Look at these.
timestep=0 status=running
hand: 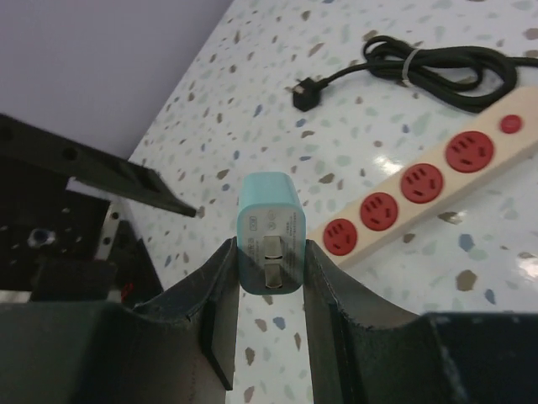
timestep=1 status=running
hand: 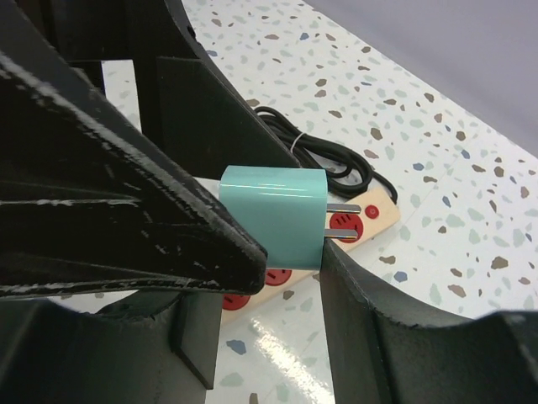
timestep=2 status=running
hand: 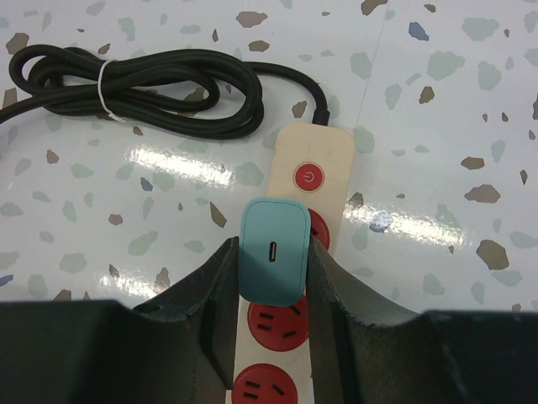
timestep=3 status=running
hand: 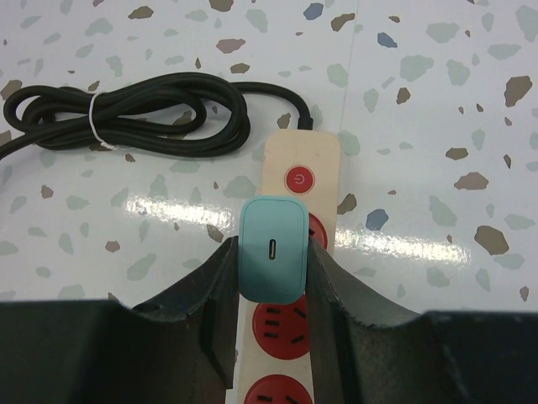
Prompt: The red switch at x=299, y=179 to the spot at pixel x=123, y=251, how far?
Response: Around 13.0 centimeters.

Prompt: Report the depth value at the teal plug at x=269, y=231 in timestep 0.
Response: Around 12.8 centimeters.

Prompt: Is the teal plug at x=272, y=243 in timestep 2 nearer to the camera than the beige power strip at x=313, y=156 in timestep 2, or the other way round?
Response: The teal plug.

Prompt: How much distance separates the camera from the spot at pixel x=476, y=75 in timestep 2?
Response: Around 21.0 centimeters.

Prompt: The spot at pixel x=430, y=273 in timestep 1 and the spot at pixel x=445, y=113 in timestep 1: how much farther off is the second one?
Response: Around 12.3 centimeters.

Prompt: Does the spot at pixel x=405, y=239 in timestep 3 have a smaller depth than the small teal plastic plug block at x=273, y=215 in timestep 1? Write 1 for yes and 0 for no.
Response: 0

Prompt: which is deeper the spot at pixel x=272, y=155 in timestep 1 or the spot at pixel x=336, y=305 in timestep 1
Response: The spot at pixel x=272, y=155 in timestep 1.

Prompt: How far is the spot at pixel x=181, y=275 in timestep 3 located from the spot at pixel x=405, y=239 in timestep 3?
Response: Around 14.7 centimeters.

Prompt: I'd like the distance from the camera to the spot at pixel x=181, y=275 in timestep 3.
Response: Around 21.8 centimeters.

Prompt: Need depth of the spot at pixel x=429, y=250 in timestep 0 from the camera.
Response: Around 30.2 centimeters.

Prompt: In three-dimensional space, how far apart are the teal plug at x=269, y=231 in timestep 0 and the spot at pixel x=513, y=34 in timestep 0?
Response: Around 33.6 centimeters.

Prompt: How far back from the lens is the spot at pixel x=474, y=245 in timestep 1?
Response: Around 39.2 centimeters.

